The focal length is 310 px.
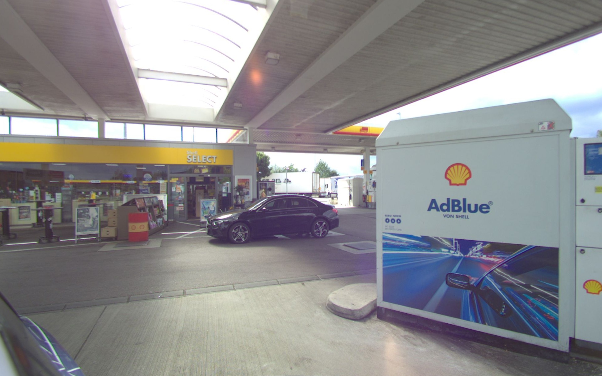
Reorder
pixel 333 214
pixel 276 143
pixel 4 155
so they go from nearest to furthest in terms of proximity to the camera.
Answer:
pixel 333 214 < pixel 4 155 < pixel 276 143

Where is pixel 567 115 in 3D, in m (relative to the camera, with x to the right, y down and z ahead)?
(2.28, -0.59, 2.63)

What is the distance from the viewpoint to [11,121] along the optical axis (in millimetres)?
13840

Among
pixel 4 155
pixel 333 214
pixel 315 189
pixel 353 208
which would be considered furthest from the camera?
pixel 315 189

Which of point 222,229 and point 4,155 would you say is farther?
point 4,155

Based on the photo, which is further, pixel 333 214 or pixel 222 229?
pixel 333 214

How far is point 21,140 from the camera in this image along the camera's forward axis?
44.8 ft

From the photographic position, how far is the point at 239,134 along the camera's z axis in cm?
1891

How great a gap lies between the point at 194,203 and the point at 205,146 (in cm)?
405

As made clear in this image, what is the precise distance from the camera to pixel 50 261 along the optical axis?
7211 mm

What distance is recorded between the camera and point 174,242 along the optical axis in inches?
401

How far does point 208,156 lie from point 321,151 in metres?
14.4

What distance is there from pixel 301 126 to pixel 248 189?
453cm

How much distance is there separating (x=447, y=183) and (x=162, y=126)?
15.7m

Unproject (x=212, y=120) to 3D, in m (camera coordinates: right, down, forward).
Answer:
(-4.30, -3.31, 15.99)

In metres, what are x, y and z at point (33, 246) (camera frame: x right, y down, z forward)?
(-8.08, 1.79, 9.63)

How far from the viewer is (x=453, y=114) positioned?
3221 mm

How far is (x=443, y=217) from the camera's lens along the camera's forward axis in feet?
10.7

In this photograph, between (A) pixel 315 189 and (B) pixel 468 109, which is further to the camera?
(A) pixel 315 189

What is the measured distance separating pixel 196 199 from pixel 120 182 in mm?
7803

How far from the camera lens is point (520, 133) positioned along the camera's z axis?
2835 millimetres

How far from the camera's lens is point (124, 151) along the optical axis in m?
15.0

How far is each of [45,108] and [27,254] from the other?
300 inches
